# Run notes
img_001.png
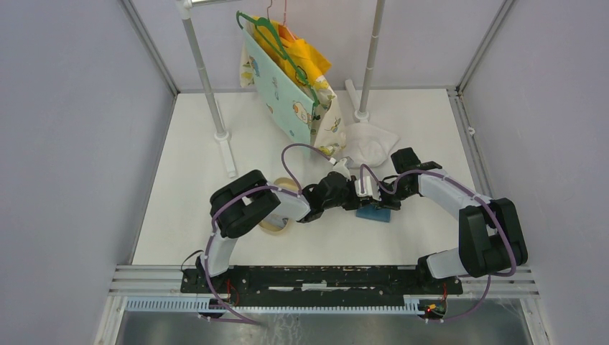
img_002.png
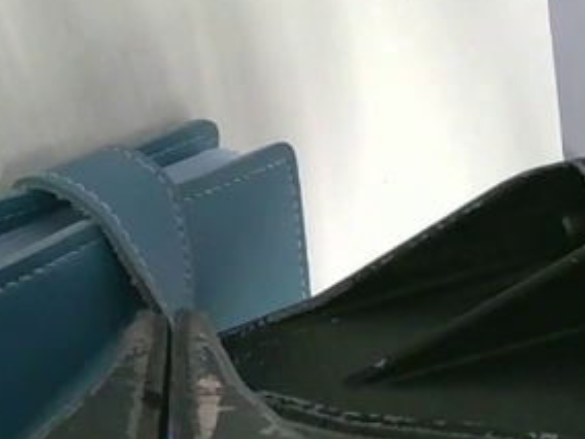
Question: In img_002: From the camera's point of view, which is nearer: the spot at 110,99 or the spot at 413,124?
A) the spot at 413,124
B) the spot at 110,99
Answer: B)

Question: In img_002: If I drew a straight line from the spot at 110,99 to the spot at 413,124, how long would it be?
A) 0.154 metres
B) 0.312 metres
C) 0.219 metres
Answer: A)

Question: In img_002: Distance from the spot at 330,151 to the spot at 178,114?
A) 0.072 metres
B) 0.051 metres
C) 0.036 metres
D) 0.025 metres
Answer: A)

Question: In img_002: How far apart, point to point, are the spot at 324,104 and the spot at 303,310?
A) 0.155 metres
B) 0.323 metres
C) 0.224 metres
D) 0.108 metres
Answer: D)

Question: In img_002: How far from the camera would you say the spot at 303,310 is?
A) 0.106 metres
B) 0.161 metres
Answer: B)

